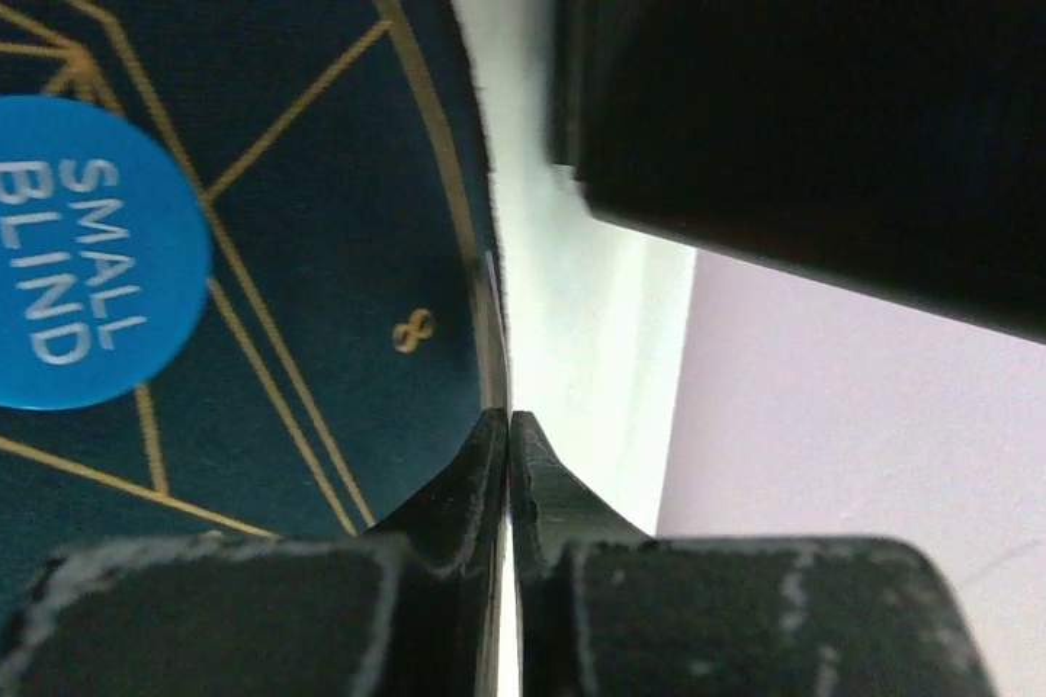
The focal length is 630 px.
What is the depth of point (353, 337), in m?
0.172
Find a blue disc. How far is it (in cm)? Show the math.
Position in the image: (55, 246)
Edges: (53, 98), (53, 408)
Apparent size = 408 - 98 = 310 px
Real size ≈ 5.0 cm
Depth = focal length · real size / apparent size = 630 · 5.0 / 310 = 10.2 cm
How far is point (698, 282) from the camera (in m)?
0.610
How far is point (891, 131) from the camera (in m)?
0.135
